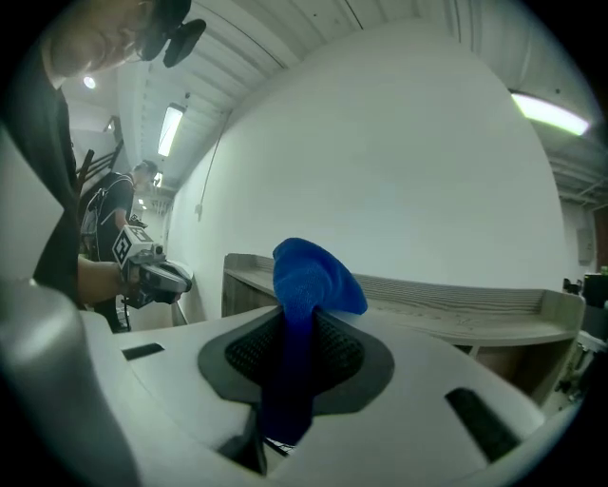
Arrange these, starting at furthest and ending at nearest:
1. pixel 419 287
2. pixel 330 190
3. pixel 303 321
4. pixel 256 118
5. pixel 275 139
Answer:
1. pixel 256 118
2. pixel 275 139
3. pixel 330 190
4. pixel 419 287
5. pixel 303 321

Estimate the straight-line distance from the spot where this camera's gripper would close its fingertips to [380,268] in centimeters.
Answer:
26.6

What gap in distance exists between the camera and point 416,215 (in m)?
0.265

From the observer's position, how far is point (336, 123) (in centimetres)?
41.7

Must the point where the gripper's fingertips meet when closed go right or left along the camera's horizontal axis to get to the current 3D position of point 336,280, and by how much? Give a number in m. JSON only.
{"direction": "right", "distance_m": 0.035}

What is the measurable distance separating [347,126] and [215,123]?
6.958 feet

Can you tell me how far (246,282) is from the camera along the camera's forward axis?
1.212ft

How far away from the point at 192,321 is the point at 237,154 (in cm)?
154.3

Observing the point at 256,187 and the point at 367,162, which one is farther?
the point at 256,187

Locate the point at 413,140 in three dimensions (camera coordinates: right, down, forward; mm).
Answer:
(285, -255, 271)

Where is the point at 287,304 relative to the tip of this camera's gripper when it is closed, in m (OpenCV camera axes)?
(-0.004, -0.008, -0.012)

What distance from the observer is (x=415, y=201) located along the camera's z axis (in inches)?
10.54

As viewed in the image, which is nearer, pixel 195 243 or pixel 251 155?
pixel 251 155

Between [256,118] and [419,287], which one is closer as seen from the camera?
[419,287]

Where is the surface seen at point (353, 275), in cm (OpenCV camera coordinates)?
(11.9, 8.4, 32.0)

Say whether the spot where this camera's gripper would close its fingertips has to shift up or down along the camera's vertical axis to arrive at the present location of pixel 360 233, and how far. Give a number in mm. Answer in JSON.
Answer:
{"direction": "up", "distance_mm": 67}

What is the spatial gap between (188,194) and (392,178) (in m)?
2.434

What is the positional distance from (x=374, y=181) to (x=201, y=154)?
96.05 inches

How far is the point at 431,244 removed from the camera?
0.241 meters

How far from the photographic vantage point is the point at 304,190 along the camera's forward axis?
46.0 centimetres

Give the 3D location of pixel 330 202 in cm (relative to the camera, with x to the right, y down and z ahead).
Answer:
(7.7, -10.6, 39.7)

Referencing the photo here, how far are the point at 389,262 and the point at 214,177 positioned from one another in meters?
1.385

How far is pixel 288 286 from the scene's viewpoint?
99 mm

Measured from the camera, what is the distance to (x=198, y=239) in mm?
1119

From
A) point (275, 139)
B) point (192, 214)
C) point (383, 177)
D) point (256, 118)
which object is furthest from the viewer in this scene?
point (192, 214)

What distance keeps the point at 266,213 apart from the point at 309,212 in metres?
0.212

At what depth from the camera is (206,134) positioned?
1.660m
